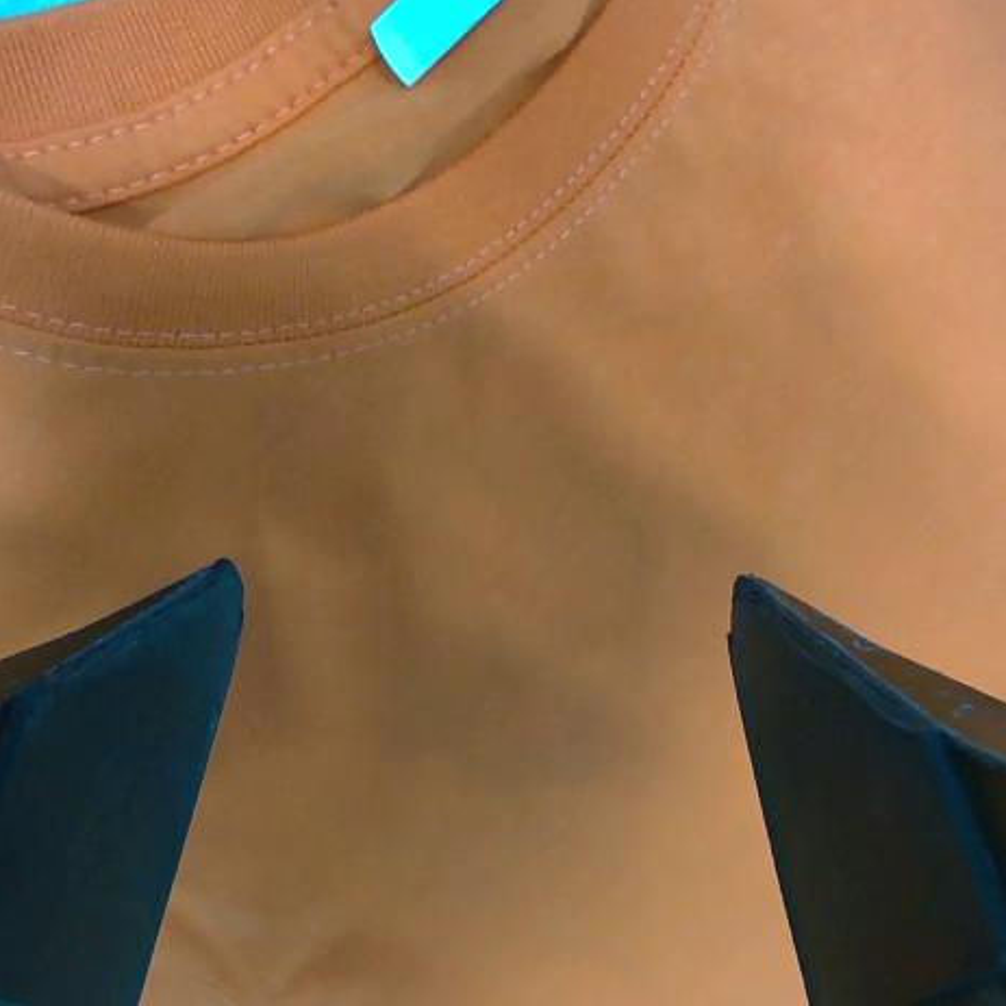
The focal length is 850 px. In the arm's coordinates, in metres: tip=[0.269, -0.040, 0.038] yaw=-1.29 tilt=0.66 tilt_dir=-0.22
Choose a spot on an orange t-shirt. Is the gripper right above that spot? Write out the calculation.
Orange t-shirt: pixel (791, 272)
Going straight down, the gripper lands at: (440, 536)
Offset right in the image ≈ 0.077 m
Offset up in the image ≈ 0.052 m
Image right, in the arm's axes = (cos(yaw), sin(yaw)) = (cos(-1.29), sin(-1.29)) = (0.277, -0.961)
Image up, in the arm's axes = (-sin(yaw), cos(yaw)) = (0.961, 0.277)
Move = offset right × image right + offset up × image up = 0.077 × (0.277, -0.961) + 0.052 × (0.961, 0.277) = (0.071, -0.060) m
Target = tip + move = (0.269, -0.040) + (0.071, -0.060) = (0.340, -0.100) m
Distance to move = √(0.071² + (-0.060)²) = 0.093 m
Lined up (within 0.02 m)? 0.093 ≥ 0.02, so no
